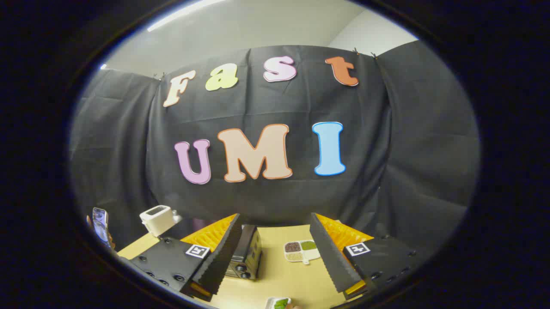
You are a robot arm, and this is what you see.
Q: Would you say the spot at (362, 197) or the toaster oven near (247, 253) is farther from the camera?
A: In this photo, of the spot at (362, 197) and the toaster oven near (247, 253), the more distant one is the spot at (362, 197).
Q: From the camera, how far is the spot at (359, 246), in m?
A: Seen from the camera, the spot at (359, 246) lies at a depth of 0.063 m.
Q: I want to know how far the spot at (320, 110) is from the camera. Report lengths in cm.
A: The camera sees the spot at (320, 110) at a depth of 65.4 cm.
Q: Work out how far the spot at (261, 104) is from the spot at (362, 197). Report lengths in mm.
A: The actual distance between the spot at (261, 104) and the spot at (362, 197) is close to 840 mm.
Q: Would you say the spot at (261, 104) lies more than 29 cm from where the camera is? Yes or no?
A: yes
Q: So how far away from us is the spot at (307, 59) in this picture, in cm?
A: The spot at (307, 59) is at a depth of 61.7 cm.
